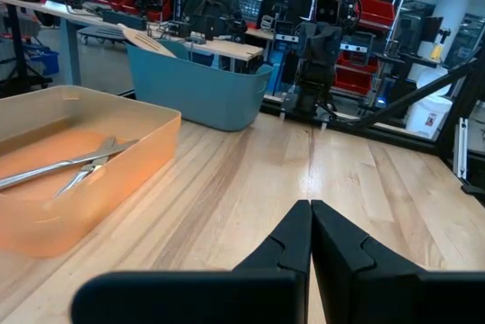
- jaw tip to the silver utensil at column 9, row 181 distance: 36.7 cm
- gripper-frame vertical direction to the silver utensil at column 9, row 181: down
